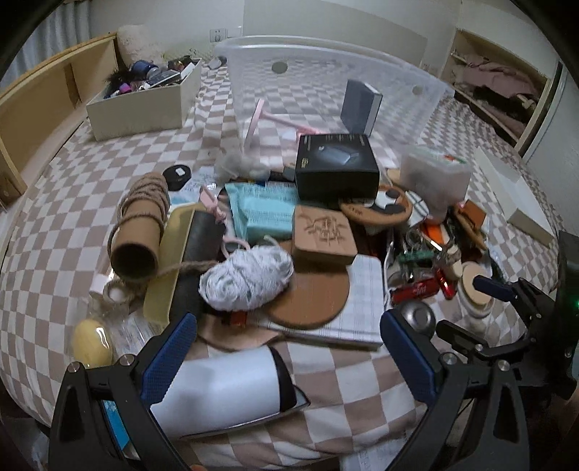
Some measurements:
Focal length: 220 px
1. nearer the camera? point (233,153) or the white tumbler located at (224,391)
white tumbler located at (224,391)
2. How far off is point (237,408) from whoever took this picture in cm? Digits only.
11.7
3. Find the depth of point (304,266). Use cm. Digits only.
21.9
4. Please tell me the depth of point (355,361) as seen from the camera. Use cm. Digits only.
19.0
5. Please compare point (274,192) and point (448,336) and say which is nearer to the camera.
point (448,336)
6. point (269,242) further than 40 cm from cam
no
